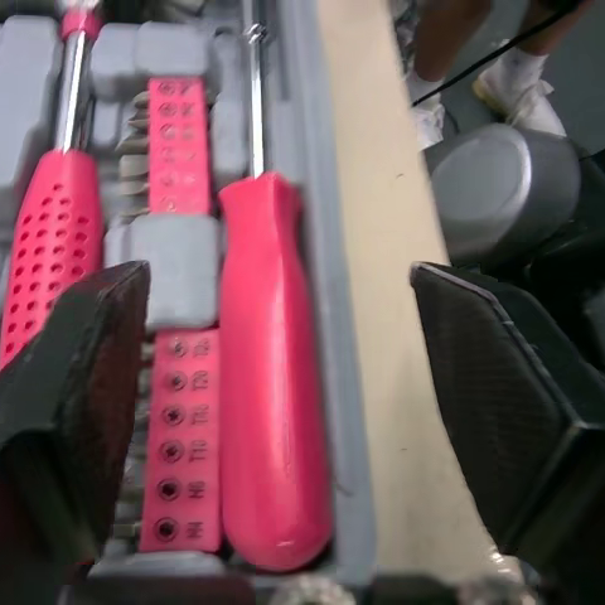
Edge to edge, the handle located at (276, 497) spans 2.1 cm.
